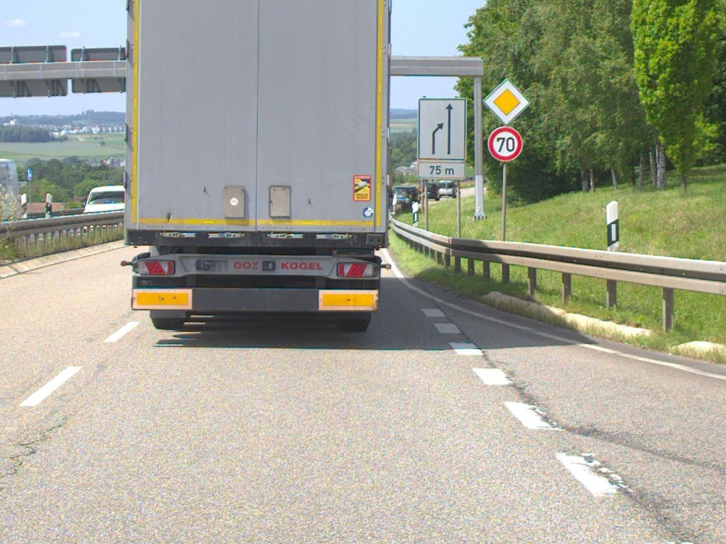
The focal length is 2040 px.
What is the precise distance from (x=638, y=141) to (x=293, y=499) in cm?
6195

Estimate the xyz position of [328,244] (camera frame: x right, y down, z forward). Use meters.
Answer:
(-0.32, -0.26, 19.06)

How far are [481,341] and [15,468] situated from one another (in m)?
10.7

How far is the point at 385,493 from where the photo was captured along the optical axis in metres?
10.7

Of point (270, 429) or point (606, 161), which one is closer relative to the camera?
point (270, 429)

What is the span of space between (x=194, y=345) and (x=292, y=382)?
143 inches

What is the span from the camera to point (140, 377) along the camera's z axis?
54.8 feet

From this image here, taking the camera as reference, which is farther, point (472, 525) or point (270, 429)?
point (270, 429)

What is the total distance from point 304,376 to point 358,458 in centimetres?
527

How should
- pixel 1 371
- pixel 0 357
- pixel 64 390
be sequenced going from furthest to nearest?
pixel 0 357
pixel 1 371
pixel 64 390

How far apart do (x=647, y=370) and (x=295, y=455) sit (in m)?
6.57

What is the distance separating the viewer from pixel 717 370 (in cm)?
1786

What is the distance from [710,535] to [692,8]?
44226mm

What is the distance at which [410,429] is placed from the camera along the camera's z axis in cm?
1345

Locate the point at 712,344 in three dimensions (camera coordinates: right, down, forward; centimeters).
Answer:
(329, 68, 1932)

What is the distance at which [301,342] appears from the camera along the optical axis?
2085 centimetres

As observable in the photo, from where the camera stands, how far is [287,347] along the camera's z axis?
1997cm

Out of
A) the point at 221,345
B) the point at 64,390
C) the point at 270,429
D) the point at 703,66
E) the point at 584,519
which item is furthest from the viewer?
the point at 703,66

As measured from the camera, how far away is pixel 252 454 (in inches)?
475

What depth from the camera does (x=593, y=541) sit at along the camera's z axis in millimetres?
9222

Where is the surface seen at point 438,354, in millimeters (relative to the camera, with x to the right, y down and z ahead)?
(727, 787, 19720)

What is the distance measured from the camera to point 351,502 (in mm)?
10342

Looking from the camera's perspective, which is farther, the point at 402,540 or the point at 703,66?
the point at 703,66
